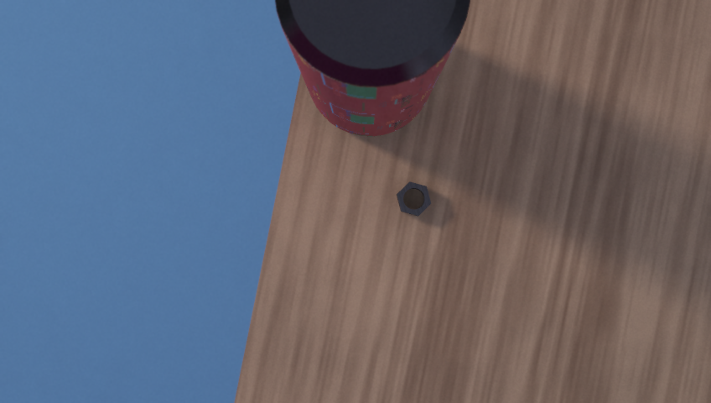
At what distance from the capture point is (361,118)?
0.952 ft

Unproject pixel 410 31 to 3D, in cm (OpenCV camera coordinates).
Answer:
(1.4, -4.5, 21.8)

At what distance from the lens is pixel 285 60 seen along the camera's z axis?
1068 millimetres

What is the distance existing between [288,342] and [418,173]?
9.0 centimetres

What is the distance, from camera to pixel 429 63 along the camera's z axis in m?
0.221

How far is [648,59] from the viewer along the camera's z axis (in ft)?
1.153

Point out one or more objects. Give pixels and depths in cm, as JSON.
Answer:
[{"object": "can", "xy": [371, 56], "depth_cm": 21.8}]

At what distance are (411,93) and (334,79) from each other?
37mm

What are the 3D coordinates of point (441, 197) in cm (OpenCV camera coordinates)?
(3.6, -0.2, 35.1)

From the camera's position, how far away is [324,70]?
0.221 metres

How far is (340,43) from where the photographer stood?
21.8 centimetres

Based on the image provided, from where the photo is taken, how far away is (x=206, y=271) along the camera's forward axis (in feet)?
3.484

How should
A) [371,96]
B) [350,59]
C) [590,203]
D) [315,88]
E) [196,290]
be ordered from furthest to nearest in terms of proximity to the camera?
[196,290]
[590,203]
[315,88]
[371,96]
[350,59]

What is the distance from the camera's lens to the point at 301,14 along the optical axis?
0.717 ft

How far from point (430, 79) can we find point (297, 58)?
0.133 ft

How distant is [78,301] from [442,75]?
32.76 inches

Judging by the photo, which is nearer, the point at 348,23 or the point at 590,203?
the point at 348,23

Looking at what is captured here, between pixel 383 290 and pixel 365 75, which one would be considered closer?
pixel 365 75
